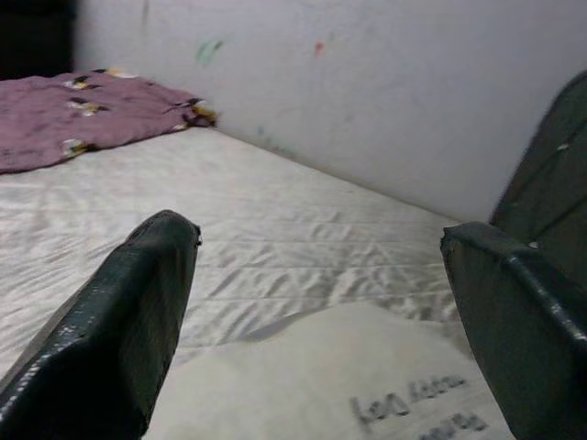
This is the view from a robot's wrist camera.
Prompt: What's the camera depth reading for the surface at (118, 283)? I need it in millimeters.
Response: 63 millimeters

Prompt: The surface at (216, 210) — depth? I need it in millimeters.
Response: 917 millimeters

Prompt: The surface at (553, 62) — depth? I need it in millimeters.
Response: 950 millimeters

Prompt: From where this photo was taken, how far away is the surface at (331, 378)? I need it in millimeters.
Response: 358 millimeters

